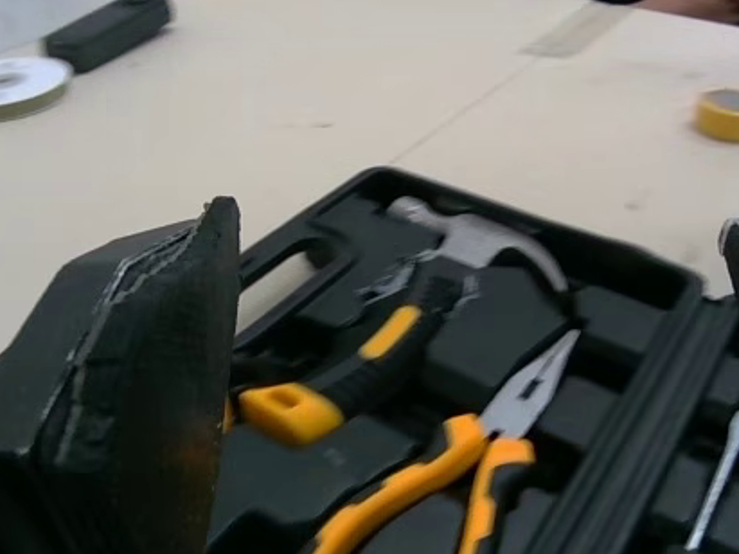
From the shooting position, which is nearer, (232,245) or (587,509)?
(232,245)

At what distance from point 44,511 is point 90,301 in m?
0.019

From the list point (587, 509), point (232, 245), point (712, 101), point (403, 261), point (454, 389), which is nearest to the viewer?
point (232, 245)

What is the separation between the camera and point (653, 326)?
0.282 metres

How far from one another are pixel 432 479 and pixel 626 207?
240mm

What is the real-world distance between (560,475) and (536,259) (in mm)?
117

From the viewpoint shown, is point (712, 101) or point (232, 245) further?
point (712, 101)

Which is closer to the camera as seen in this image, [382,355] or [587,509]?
[587,509]

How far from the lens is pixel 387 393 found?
0.264 m

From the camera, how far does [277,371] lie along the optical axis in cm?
27.4

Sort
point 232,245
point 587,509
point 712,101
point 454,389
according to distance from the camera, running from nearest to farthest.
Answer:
1. point 232,245
2. point 587,509
3. point 454,389
4. point 712,101

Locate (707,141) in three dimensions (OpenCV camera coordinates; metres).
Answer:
(0.228, -0.092, 0.463)

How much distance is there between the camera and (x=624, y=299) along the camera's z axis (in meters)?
0.298

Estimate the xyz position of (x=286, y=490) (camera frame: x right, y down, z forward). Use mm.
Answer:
(-26, 67, 226)

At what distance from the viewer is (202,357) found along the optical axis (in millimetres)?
80

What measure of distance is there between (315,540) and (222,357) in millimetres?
136

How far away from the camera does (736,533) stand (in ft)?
0.680

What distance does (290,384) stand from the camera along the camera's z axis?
0.269 metres

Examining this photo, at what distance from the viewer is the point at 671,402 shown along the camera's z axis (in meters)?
0.246

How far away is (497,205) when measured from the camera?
1.165ft

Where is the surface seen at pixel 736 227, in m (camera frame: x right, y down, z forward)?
(0.049, -0.007, 0.091)

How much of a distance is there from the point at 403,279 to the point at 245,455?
11.3cm

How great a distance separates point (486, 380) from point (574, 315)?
57mm
